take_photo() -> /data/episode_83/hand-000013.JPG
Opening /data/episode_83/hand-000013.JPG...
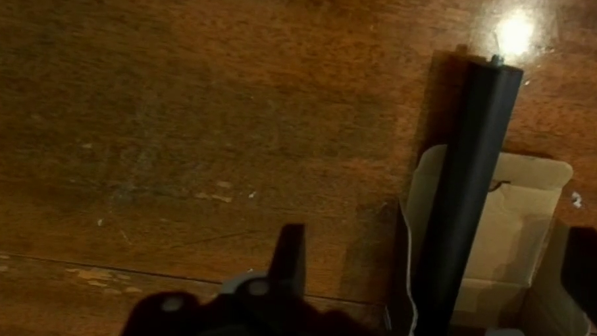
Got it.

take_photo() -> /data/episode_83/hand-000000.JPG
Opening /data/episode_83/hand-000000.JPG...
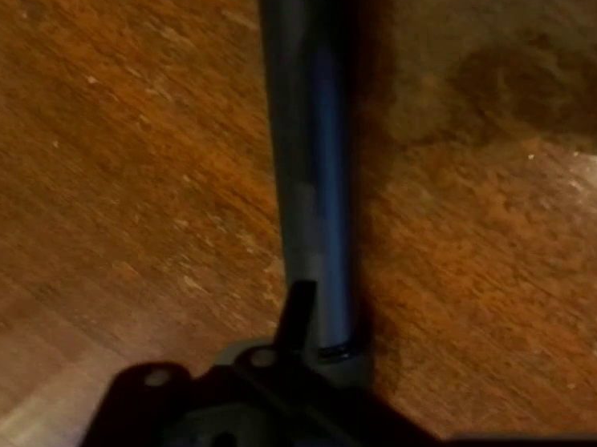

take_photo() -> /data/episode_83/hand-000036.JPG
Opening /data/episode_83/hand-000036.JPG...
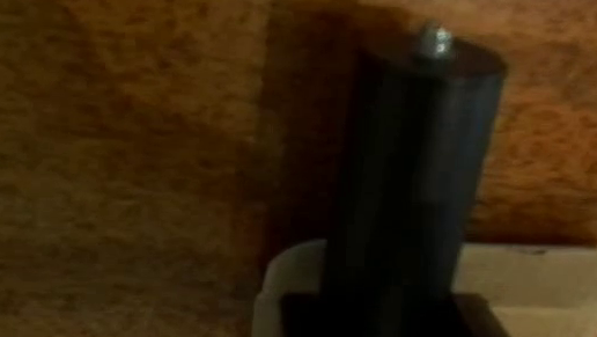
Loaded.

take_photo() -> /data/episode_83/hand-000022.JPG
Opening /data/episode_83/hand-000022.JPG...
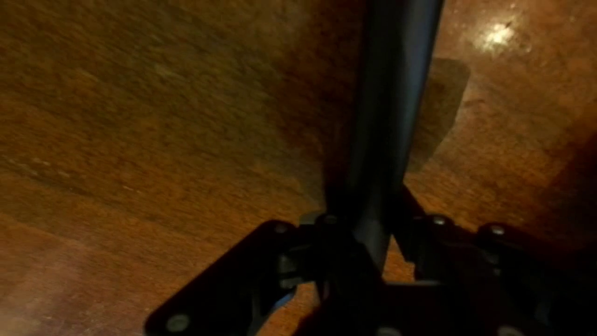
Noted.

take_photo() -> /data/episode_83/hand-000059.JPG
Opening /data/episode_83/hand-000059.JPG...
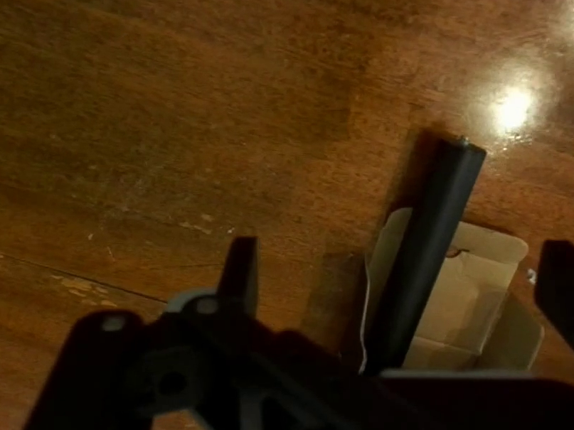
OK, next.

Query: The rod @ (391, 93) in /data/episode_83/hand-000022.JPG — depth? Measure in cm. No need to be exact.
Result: The photo places the rod @ (391, 93) in /data/episode_83/hand-000022.JPG at a depth of 12 centimetres.
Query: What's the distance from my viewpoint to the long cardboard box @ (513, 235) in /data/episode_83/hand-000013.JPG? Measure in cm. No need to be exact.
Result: The long cardboard box @ (513, 235) in /data/episode_83/hand-000013.JPG sits 27 centimetres from the camera.
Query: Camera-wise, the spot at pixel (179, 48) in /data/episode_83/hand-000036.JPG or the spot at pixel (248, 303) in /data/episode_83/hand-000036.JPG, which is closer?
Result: The spot at pixel (179, 48) in /data/episode_83/hand-000036.JPG and the spot at pixel (248, 303) in /data/episode_83/hand-000036.JPG differ in depth, and the closer of them is the spot at pixel (179, 48) in /data/episode_83/hand-000036.JPG.
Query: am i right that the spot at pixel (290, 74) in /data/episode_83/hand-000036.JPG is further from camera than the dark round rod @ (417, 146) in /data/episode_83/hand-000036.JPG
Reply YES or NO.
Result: YES
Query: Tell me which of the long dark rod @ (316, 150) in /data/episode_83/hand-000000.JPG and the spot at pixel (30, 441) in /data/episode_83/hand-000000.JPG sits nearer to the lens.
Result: Of the long dark rod @ (316, 150) in /data/episode_83/hand-000000.JPG and the spot at pixel (30, 441) in /data/episode_83/hand-000000.JPG, the shallower in depth is the long dark rod @ (316, 150) in /data/episode_83/hand-000000.JPG.
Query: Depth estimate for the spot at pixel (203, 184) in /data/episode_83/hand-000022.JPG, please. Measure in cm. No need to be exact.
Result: The photo places the spot at pixel (203, 184) in /data/episode_83/hand-000022.JPG at a depth of 18 centimetres.
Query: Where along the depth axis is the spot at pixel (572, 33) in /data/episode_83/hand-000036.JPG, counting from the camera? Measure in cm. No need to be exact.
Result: The range from the camera to the spot at pixel (572, 33) in /data/episode_83/hand-000036.JPG is 18 centimetres.
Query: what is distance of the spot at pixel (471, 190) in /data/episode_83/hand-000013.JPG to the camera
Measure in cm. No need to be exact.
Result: The distance from the camera to the spot at pixel (471, 190) in /data/episode_83/hand-000013.JPG is 23 centimetres.
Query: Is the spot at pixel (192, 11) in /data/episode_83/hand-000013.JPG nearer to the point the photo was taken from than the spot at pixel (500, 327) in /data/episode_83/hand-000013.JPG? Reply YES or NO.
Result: YES
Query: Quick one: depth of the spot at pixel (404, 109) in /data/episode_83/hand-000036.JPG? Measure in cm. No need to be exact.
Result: The estimated depth of the spot at pixel (404, 109) in /data/episode_83/hand-000036.JPG from the camera is 14 centimetres.
